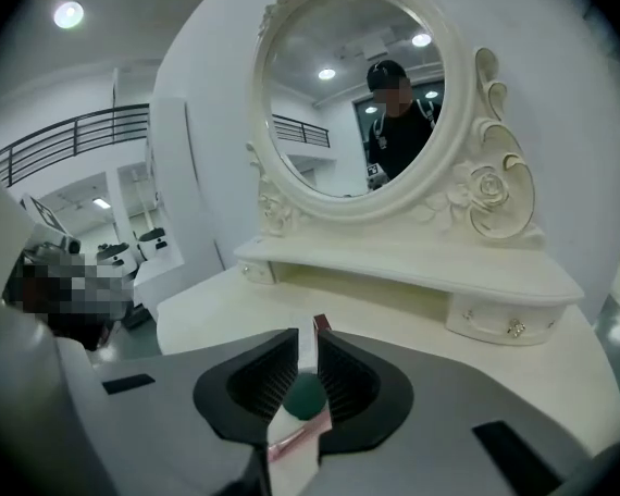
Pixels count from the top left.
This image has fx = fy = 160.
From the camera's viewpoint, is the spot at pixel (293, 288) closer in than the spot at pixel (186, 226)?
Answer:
Yes
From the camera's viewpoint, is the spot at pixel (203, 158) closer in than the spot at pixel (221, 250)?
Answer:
Yes
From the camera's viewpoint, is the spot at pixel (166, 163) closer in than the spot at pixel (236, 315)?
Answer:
No
